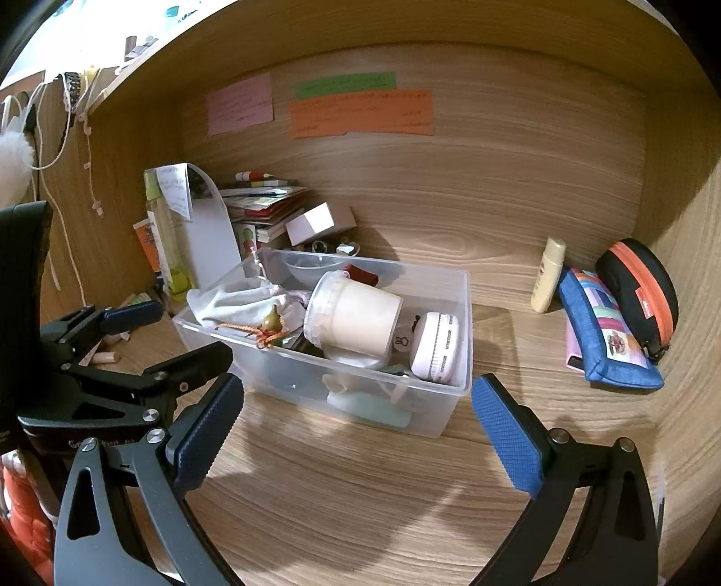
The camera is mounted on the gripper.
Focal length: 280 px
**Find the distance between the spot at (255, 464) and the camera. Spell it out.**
eighteen centimetres

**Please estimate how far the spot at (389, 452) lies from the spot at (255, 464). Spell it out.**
eleven centimetres

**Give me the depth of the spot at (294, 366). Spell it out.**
nineteen centimetres

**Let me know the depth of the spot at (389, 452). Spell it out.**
nineteen centimetres

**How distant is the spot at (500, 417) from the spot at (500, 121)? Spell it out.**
thirty-four centimetres

